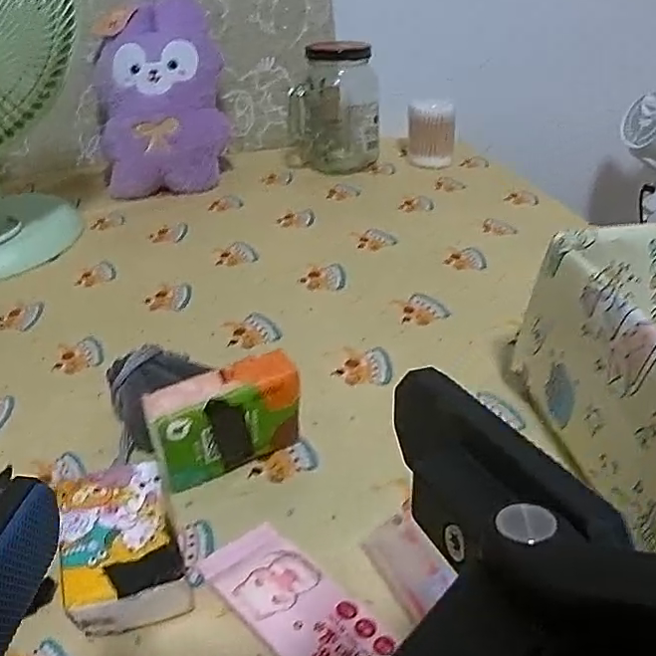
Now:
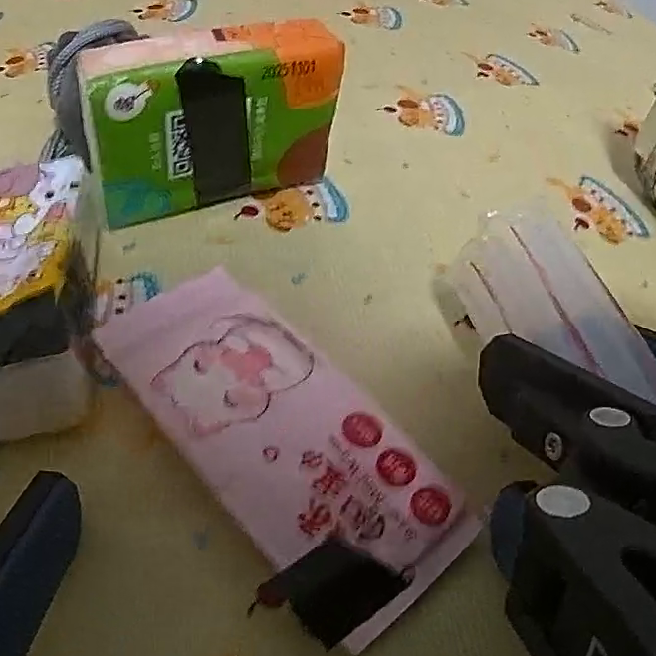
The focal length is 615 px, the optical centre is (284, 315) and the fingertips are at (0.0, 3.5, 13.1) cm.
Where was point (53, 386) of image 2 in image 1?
[174, 595]
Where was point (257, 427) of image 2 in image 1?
[290, 612]
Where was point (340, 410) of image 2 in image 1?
[334, 601]
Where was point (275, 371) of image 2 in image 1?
[299, 582]
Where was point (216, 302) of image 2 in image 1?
[264, 545]
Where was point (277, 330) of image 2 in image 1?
[299, 559]
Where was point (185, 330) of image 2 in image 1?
[249, 563]
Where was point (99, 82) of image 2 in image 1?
[160, 420]
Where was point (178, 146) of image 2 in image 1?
[210, 445]
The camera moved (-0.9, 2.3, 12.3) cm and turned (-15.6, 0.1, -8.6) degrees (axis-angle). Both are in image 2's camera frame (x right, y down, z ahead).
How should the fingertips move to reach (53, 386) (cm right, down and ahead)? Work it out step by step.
In image 1: (174, 595)
Lens distortion: too large to triangulate
Depth ≈ 11.7 cm
Right of the camera ≈ -4.6 cm
Down from the camera ≈ 1.4 cm
From the fingertips = (right, down, depth) − fingertips = (-4.6, 1.4, 11.7) − (0.0, 3.5, 13.1) = (-4.6, -2.1, -1.4) cm
Between the fingers? no
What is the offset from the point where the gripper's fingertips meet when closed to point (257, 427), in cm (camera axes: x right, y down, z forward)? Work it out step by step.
In image 1: (290, 612)
Lens distortion: too large to triangulate
Depth ≈ 12.6 cm
Right of the camera = (x − centre x) × depth / focal length = (257 − 284) × 12.6 / 615 = -0.6 cm
Down from the camera = (y − centre y) × depth / focal length = (427 − 315) × 12.6 / 615 = 2.3 cm
From the fingertips = (right, down, depth) − fingertips = (-0.6, 2.3, 12.6) − (0.0, 3.5, 13.1) = (-0.6, -1.2, -0.5) cm
Between the fingers? maybe
